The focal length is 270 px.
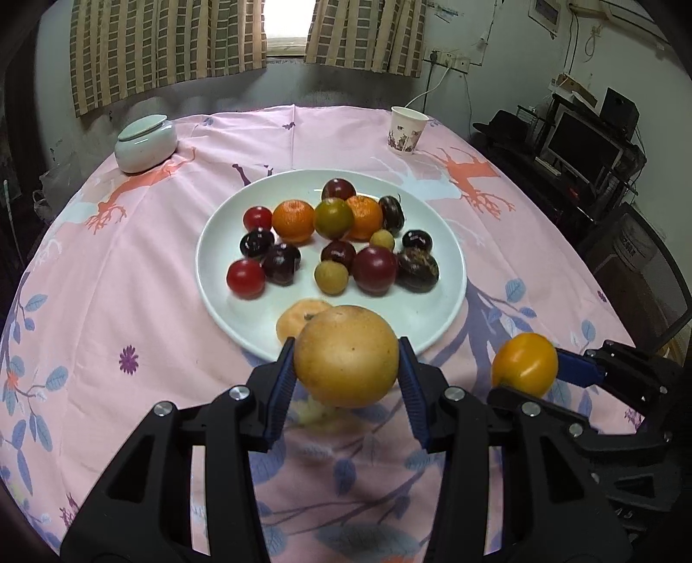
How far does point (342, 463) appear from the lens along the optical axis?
0.15m

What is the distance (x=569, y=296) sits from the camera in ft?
0.88

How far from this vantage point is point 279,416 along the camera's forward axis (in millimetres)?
80

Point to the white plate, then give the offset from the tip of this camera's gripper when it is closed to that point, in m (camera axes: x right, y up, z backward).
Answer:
[225,303], offset (-0.097, 0.011, -0.068)

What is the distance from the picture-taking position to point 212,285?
7.95 inches

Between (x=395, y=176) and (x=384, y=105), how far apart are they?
884 mm

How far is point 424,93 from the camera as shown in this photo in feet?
3.05

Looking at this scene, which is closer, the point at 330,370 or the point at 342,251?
the point at 330,370

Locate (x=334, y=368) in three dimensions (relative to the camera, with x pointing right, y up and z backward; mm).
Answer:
(-5, -35, -96)

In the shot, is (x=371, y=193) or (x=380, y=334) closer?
(x=380, y=334)

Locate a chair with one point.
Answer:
(640, 269)

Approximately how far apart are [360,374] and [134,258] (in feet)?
0.96

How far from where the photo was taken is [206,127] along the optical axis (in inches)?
18.92

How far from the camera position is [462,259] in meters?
0.24

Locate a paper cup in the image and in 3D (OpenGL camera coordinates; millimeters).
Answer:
(408, 130), at (111, 259, -420)

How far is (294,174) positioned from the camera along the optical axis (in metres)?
0.31

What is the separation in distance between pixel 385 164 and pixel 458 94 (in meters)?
1.04

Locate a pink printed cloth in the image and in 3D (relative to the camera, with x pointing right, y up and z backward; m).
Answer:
(130, 303), at (-0.216, -0.029, -0.200)

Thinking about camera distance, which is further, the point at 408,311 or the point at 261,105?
the point at 261,105

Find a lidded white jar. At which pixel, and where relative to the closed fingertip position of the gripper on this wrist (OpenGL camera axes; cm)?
[146, 143], offset (-35.9, 27.0, -20.2)

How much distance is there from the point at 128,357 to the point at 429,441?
24.0 centimetres

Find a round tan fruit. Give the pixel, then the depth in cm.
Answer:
(346, 355), 9.8 cm

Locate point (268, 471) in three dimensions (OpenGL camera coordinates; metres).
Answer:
(-0.052, -0.132, -0.137)
